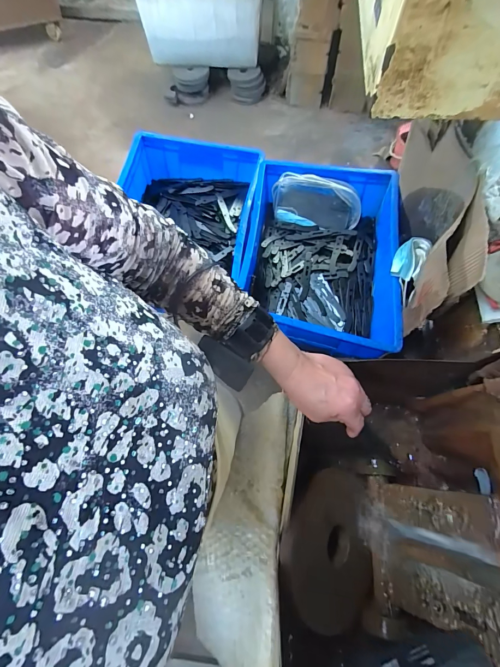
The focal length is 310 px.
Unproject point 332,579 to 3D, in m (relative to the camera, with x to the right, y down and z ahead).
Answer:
(0.112, 0.332, 0.423)

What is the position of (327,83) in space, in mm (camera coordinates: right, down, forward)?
(508, -1635, 2050)

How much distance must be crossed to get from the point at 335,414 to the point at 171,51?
2.155 metres

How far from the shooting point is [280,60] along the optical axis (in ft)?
6.714

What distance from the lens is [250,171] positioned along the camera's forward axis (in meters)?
0.783

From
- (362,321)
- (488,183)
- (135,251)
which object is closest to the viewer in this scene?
(135,251)

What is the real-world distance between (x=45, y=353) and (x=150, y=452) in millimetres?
78

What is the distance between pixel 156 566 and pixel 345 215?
0.753 meters

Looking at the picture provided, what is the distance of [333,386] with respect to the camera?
1.223 ft

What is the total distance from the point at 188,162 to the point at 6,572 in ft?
2.732

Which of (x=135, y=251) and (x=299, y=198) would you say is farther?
(x=299, y=198)

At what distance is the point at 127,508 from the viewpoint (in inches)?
6.59

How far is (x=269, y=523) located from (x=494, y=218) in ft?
1.680

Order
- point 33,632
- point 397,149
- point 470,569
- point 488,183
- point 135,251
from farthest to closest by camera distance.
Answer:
point 397,149
point 488,183
point 470,569
point 135,251
point 33,632

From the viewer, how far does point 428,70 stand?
12.37 inches

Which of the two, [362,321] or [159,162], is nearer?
[362,321]

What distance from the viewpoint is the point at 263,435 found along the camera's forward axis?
0.547 meters

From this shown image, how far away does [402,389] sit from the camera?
1.742 ft

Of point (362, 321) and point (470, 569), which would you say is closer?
point (470, 569)

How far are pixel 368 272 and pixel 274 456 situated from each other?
0.444 meters

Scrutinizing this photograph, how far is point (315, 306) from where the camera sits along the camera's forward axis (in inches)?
26.55

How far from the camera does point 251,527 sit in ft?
1.531

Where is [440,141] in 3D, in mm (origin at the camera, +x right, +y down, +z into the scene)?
(298, -301, 492)
